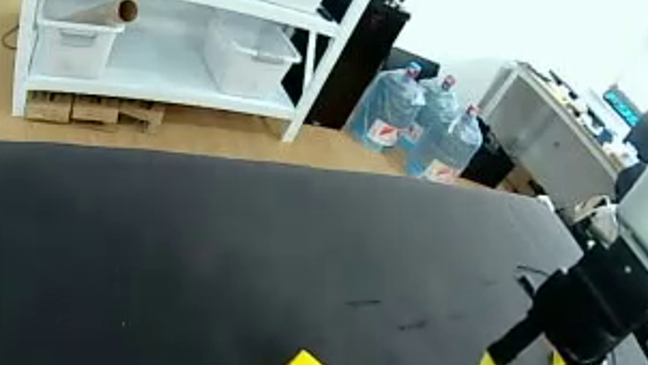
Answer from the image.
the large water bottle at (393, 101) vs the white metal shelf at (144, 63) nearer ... white metal shelf
